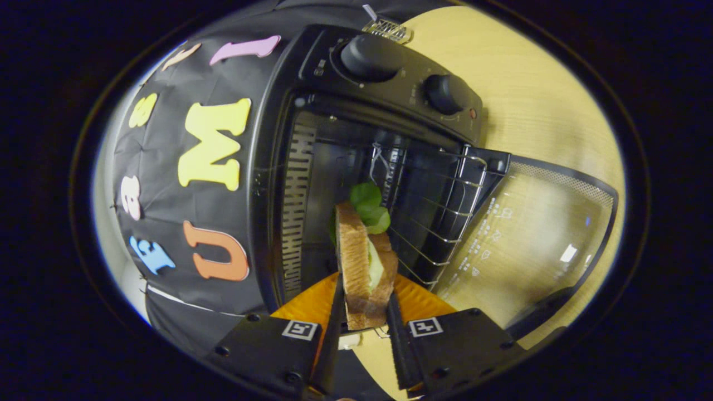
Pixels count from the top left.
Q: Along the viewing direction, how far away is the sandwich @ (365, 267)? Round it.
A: about 10 cm
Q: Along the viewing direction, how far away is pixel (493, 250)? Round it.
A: about 12 cm
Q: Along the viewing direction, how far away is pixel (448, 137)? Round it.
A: about 12 cm
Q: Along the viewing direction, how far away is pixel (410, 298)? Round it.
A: about 9 cm
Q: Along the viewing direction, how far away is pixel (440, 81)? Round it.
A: about 8 cm
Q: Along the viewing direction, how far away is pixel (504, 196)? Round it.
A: about 12 cm
